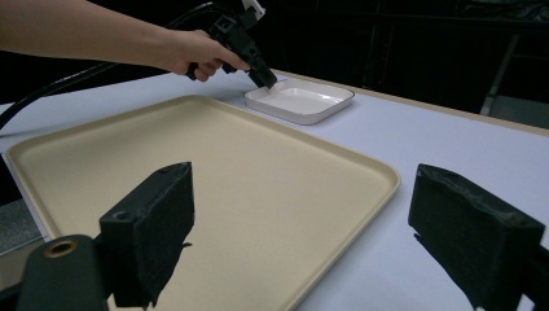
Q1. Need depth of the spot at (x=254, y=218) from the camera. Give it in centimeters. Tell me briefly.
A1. Maybe 24.5 cm.

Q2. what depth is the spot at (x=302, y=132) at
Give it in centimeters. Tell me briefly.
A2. Maybe 35.5 cm.

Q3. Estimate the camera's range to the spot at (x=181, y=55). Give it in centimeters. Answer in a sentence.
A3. That's 43.6 cm.

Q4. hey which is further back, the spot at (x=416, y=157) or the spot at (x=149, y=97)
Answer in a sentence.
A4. The spot at (x=149, y=97) lies farther out.

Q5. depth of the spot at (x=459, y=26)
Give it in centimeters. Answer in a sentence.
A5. The spot at (x=459, y=26) sits about 98.6 cm away.

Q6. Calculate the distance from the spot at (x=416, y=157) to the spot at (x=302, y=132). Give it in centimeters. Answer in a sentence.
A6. My estimate is 13.8 cm.

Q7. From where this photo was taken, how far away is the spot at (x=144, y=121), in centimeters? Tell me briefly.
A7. Depth: 42.4 cm.

